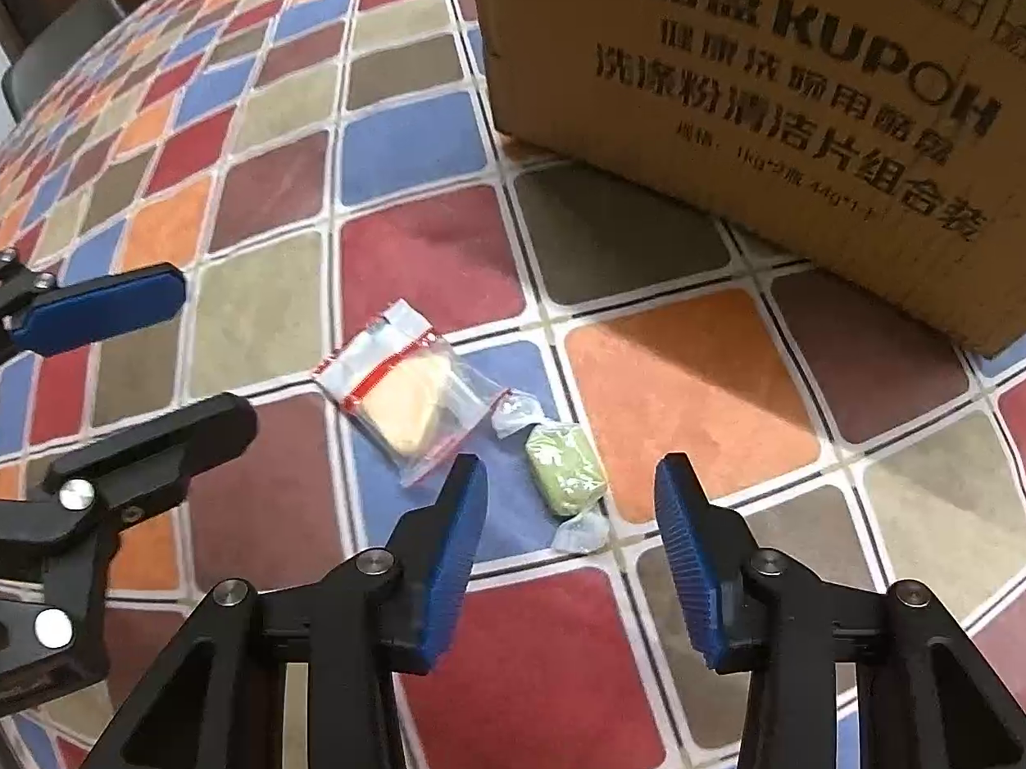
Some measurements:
**Left or right: which way does the green candy travel to reach the cardboard box at (788, 15) in this shot?
(1) right
(2) left**
(1) right

**Is the green candy less than 3 cm wide?
(1) Yes
(2) No**
(1) Yes

**The green candy is the goal: which vertical direction on screen gets the cardboard box at (788, 15) there?
(1) up
(2) down**
(2) down

